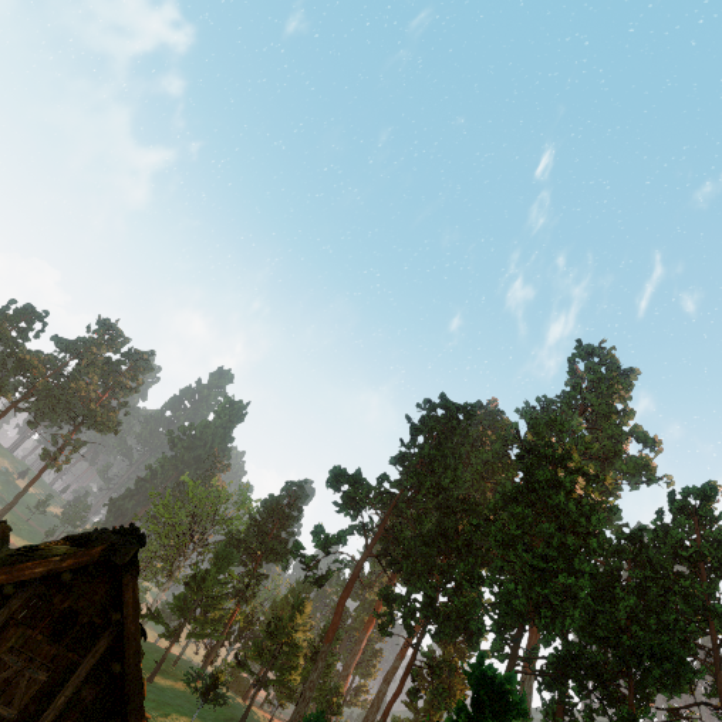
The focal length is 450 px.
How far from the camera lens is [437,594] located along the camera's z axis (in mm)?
34717

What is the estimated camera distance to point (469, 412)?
48937mm

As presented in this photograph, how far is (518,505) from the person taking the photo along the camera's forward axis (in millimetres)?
32870

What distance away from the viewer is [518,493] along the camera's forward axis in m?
31.8

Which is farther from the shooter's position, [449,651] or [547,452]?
[449,651]

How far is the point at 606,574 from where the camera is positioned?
31.3 meters

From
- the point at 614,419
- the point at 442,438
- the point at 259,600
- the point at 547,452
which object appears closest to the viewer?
the point at 547,452

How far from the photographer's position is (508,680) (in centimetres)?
1068

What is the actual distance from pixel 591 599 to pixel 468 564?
767 centimetres

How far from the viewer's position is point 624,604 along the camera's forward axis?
92.0ft

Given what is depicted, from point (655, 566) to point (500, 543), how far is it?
11.7m

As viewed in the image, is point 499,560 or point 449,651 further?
point 449,651

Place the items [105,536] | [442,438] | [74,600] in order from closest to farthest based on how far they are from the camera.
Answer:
[74,600] → [105,536] → [442,438]

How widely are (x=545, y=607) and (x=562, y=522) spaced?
6.08 metres

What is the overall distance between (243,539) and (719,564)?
4395 cm

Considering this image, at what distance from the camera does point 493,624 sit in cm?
2983

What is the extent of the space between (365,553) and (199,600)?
2234 centimetres

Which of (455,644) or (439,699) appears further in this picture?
(455,644)

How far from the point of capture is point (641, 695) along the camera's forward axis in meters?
25.8

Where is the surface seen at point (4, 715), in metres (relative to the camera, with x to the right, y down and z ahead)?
(-7.26, 7.29, 8.65)

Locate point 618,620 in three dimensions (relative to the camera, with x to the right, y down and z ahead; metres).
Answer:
(15.88, 16.13, 26.67)

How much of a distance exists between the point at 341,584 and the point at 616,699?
174 ft

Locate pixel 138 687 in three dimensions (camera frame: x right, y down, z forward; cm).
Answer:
(-496, 734, 953)
